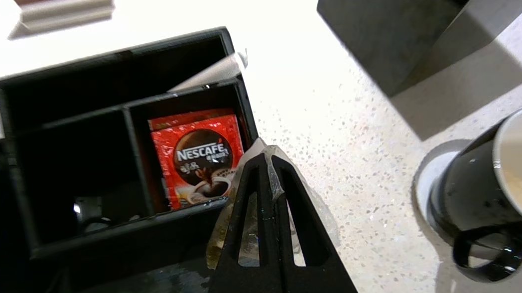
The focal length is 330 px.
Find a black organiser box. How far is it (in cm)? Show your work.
Location: (77, 106)
Opposite edges: (110, 52), (154, 244)
Apparent size = √((154 - 110)² + (244 - 52)²) = 197 px
Physical size ≈ 14.2 cm
Depth = focal length · physical size / apparent size = 330 · 14.2 / 197 = 23.8 cm
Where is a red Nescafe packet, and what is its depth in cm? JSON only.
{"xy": [198, 146], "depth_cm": 24.5}
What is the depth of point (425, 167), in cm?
29.4
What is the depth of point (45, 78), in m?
0.22
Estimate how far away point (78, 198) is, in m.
0.28
